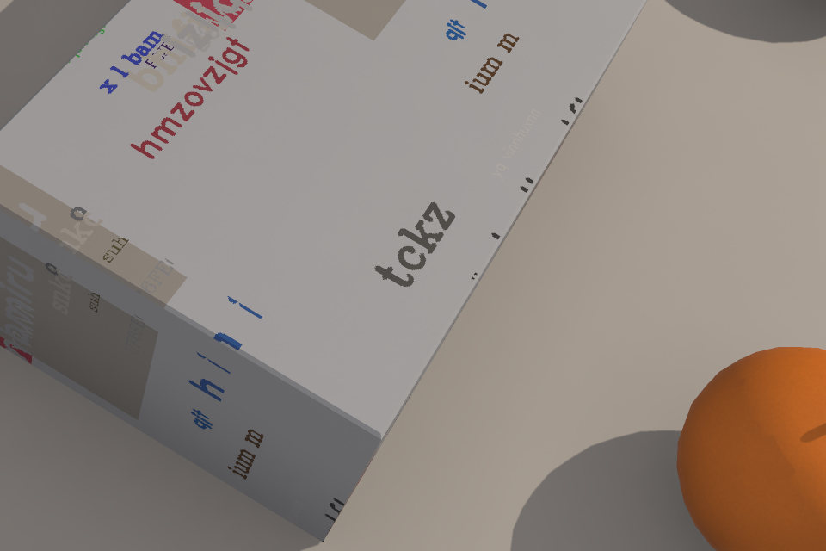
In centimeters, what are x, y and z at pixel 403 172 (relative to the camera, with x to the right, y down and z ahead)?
(-0.2, -2.5, 33.1)

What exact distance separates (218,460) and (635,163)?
17.6cm

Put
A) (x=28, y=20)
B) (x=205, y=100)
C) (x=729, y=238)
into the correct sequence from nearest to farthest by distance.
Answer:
(x=205, y=100) → (x=28, y=20) → (x=729, y=238)

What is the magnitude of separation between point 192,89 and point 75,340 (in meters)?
0.065

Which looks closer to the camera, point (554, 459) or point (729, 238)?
point (554, 459)

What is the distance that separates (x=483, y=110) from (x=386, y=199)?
41 millimetres

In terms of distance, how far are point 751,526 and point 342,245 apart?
12.1 centimetres

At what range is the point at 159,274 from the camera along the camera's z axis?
29.7 cm

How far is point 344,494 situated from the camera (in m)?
0.316

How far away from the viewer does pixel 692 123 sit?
453mm

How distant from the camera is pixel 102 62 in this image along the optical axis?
12.76 inches

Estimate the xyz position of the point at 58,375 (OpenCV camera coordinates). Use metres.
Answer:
(-0.088, 0.025, 0.341)

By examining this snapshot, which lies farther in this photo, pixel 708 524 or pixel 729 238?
pixel 729 238

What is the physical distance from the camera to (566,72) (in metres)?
0.364

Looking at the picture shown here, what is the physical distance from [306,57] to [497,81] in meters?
0.050

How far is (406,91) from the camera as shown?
0.345 metres

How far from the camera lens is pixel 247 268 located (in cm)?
30.4

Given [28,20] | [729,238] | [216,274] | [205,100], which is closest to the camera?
[216,274]

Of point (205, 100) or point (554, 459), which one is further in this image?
point (554, 459)

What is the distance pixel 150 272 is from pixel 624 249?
170mm

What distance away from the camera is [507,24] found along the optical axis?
14.47 inches

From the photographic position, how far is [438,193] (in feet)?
1.083

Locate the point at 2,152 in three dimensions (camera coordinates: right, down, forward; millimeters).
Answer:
(-91, -27, 303)
